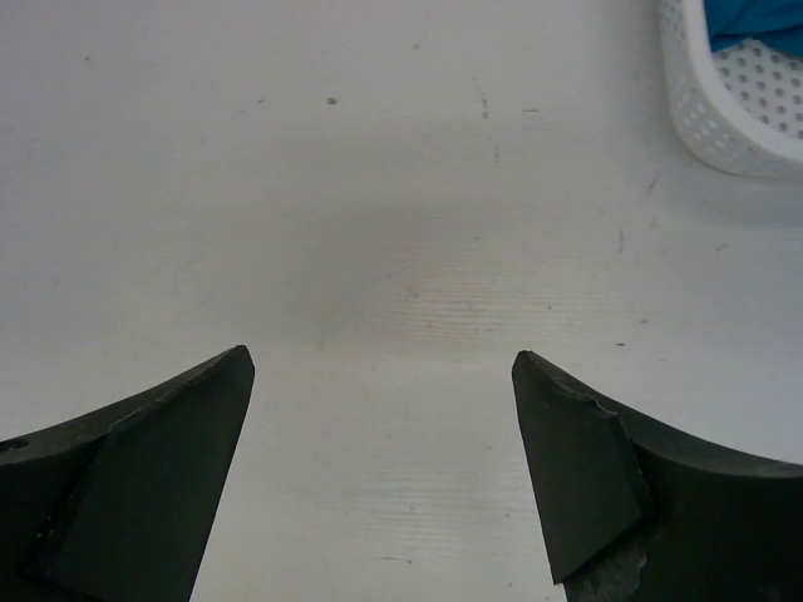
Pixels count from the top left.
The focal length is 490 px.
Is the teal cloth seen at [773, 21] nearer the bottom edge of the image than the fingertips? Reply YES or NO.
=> NO
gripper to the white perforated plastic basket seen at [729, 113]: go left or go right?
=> right
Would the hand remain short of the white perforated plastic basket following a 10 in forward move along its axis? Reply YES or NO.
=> NO
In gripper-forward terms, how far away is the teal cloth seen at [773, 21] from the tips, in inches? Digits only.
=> 10.1
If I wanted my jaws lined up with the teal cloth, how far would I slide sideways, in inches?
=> 9.4 to the right
